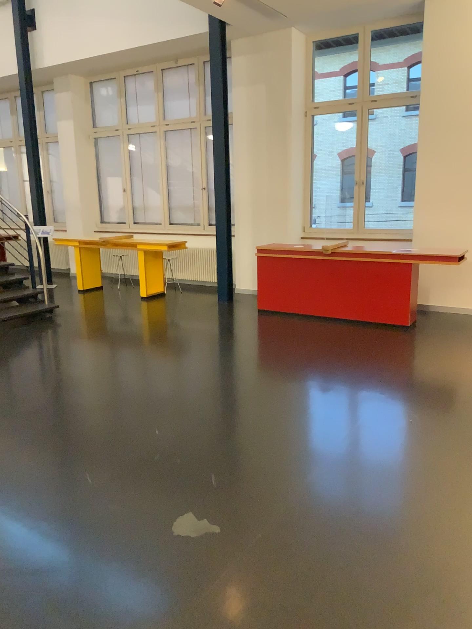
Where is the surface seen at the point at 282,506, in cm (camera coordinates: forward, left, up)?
(267, -24, -101)

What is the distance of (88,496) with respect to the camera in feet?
9.11

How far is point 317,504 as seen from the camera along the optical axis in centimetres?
268

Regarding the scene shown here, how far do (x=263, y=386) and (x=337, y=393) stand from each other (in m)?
0.62

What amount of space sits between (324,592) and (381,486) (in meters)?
0.86

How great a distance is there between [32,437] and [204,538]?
161 centimetres

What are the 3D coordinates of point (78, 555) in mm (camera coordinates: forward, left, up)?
(2320, 694, -1100)

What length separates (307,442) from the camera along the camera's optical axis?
3348mm

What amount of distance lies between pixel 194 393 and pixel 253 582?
2175mm

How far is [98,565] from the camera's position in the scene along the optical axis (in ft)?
7.40

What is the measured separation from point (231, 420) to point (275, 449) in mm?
538

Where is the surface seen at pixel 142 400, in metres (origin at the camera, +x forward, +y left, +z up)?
(4.09, 0.72, -0.73)

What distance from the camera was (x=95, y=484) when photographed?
289cm

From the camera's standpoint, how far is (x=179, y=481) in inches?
115

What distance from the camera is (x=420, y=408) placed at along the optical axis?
12.5 ft

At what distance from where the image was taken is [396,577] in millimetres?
2160

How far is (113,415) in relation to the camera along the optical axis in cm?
381
